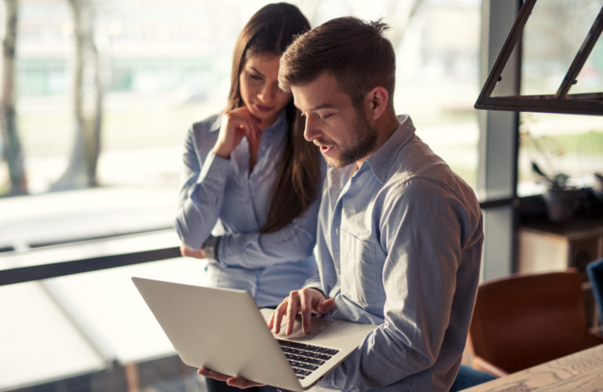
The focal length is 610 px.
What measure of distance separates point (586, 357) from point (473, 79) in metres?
2.54

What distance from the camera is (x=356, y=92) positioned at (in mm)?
1344

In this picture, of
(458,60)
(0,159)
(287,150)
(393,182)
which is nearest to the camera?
(393,182)

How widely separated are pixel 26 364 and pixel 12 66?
4.53 ft

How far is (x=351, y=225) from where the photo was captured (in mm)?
1434

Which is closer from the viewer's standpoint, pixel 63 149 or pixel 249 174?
pixel 249 174

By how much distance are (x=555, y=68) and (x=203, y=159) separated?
2.95m

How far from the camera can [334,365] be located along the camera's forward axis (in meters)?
1.22

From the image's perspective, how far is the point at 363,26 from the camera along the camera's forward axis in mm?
1372

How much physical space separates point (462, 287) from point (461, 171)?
2727mm

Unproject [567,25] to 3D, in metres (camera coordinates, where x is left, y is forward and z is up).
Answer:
(-1.70, 3.92, 1.10)

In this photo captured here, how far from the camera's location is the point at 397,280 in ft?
4.00

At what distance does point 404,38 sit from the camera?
12.1 feet

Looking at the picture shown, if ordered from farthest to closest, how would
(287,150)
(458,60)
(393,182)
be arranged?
(458,60), (287,150), (393,182)

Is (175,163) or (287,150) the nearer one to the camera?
(287,150)

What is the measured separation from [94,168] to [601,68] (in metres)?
3.36

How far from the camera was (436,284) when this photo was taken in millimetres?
1195

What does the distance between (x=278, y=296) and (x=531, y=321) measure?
3.51ft

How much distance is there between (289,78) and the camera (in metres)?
1.38

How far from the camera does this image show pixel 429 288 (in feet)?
3.92

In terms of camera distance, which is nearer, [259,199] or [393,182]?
[393,182]

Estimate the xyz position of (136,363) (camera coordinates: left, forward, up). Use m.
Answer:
(0.85, 3.14, -0.86)

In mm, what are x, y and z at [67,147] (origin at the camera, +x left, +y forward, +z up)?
(1108, 2887, 228)
